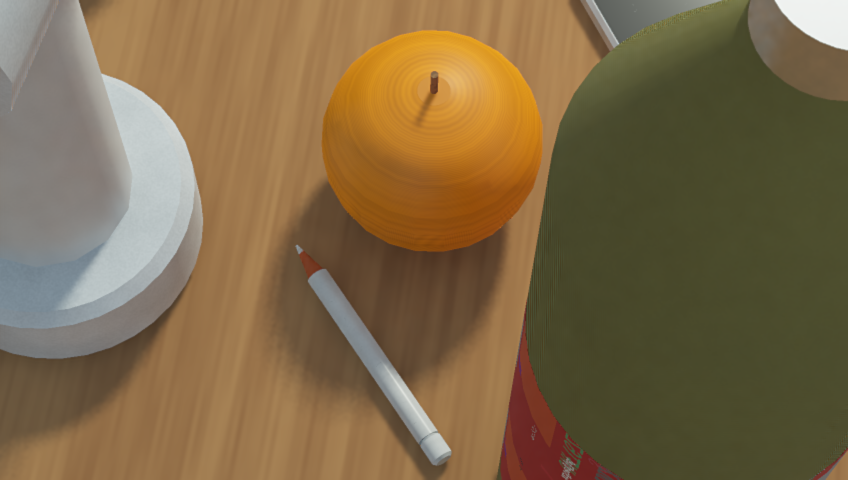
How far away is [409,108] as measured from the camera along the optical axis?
0.549 metres

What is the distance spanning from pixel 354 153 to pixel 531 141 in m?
0.058

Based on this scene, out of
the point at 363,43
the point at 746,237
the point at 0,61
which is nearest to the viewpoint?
the point at 746,237

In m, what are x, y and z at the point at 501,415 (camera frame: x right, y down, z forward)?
(0.026, 0.058, 0.577)

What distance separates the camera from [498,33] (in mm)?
639

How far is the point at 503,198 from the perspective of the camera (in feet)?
1.839

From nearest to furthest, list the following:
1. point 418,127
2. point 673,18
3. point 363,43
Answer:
1. point 673,18
2. point 418,127
3. point 363,43

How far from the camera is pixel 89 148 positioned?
516 millimetres

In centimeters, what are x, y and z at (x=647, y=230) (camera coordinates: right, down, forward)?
(4.2, -0.2, 32.8)

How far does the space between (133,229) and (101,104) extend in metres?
0.062

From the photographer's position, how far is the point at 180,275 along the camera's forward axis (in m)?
0.582

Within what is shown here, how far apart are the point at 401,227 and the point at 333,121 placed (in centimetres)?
4.1

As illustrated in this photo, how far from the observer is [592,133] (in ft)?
1.126

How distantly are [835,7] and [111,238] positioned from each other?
0.332 meters

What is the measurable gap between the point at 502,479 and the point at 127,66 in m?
0.217

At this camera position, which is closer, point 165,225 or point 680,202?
point 680,202

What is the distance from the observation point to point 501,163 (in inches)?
21.79

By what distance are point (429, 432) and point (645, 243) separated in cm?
24.9

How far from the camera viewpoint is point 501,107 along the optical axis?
1.819 feet

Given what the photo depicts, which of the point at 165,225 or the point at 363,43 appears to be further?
the point at 363,43

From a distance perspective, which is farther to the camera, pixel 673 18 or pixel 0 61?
pixel 0 61

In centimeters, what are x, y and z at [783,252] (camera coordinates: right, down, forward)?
(6.5, 0.2, 31.5)

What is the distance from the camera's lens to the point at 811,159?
0.303 m
